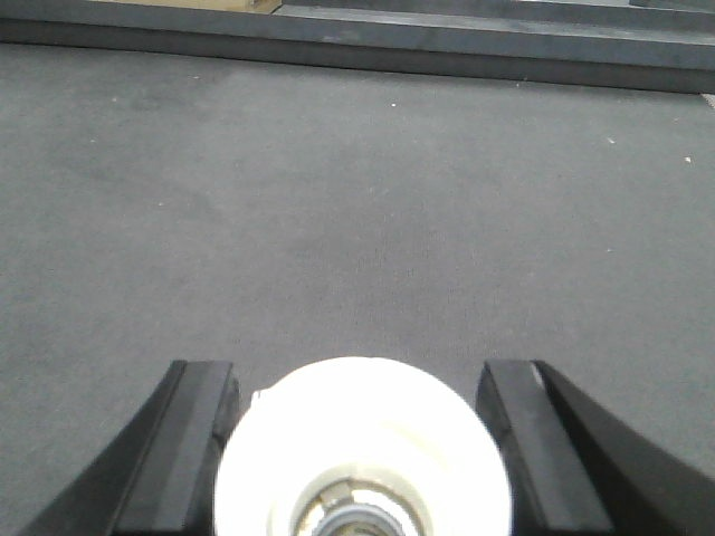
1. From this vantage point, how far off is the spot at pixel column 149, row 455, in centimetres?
8 cm
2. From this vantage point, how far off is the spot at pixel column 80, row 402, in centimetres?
42 cm
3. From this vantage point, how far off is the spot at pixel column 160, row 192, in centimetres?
63 cm
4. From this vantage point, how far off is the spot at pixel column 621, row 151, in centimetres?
75 cm
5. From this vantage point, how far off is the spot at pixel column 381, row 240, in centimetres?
58 cm
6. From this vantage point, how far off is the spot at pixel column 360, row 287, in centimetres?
53 cm
